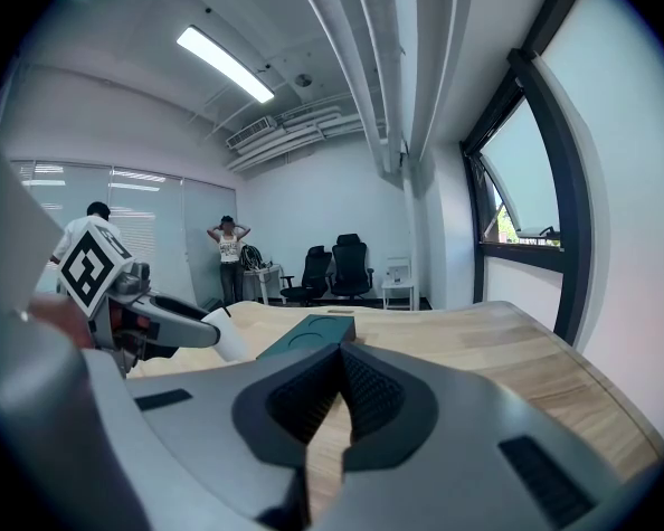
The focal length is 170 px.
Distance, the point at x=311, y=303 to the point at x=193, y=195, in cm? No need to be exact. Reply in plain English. As the crow flies, the point at x=311, y=303 to the point at x=193, y=195 is 265 centimeters.
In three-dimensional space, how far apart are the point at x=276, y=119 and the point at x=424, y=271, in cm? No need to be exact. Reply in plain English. The point at x=276, y=119 and the point at x=424, y=271 are 330 centimeters apart.
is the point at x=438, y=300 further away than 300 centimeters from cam No
